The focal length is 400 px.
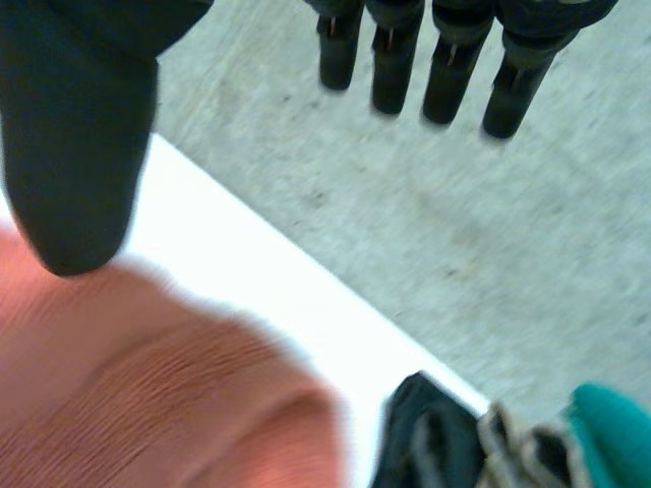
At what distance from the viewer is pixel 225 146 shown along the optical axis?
1.839 ft

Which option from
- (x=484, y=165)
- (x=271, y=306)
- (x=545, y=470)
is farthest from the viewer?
(x=484, y=165)

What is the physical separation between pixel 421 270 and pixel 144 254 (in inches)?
13.74

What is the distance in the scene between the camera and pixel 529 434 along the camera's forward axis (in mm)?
244

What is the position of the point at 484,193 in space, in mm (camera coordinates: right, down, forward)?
(204, -59, 502)

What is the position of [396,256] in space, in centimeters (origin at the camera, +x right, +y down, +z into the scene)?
(10.0, 2.2, 54.1)

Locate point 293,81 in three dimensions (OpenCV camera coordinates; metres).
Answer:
(-0.037, -0.208, 0.523)

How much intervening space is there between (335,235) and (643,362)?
425 millimetres

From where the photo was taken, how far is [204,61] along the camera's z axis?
54.2cm

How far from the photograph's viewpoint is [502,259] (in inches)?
20.20

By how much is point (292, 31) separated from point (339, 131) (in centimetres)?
14.0

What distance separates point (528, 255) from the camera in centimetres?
50.5

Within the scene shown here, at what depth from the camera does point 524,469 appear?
0.232 metres

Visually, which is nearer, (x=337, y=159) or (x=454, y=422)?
(x=454, y=422)

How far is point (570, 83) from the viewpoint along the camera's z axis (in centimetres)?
45.6

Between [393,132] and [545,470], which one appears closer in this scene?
[545,470]

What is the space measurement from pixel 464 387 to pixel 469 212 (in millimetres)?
237

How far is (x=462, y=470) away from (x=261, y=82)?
484mm

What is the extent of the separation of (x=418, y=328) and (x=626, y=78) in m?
0.383

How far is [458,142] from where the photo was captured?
496 mm

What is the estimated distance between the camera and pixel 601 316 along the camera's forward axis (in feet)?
1.648

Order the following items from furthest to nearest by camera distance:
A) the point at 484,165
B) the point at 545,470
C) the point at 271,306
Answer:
the point at 484,165 → the point at 271,306 → the point at 545,470

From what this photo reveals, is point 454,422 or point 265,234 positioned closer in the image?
point 454,422
